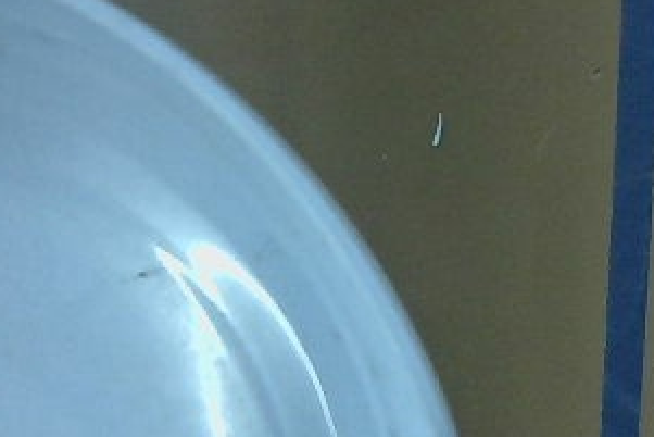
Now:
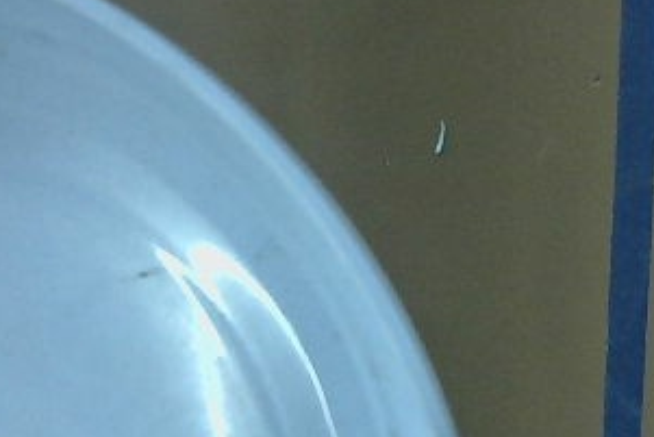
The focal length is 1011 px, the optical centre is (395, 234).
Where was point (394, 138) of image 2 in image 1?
[391, 130]
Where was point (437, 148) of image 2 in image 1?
[435, 141]
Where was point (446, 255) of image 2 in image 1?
[443, 249]
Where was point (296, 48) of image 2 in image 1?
[292, 40]
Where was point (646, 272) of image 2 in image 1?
[645, 267]
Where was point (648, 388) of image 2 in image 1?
[647, 384]
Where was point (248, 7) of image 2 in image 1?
out of view
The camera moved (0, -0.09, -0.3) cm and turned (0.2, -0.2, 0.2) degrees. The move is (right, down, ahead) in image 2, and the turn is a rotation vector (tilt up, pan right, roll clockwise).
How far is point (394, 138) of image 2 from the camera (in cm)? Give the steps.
In image 1: (391, 130)
Lens distortion: small
Corrected for the turn = (391, 130) rotated by (-0.2, 0.2, -0.2) degrees = (394, 134)
Disparity in y = 134 − 138 = -4 px, too small to triangulate
Depth ≈ 26.2 cm
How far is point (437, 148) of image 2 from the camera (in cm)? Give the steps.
In image 1: (435, 141)
Lens distortion: small
Corrected for the turn = (435, 141) rotated by (-0.2, 0.2, -0.2) degrees = (438, 144)
Disparity in y = 144 − 148 = -4 px, too small to triangulate
Depth ≈ 26.1 cm
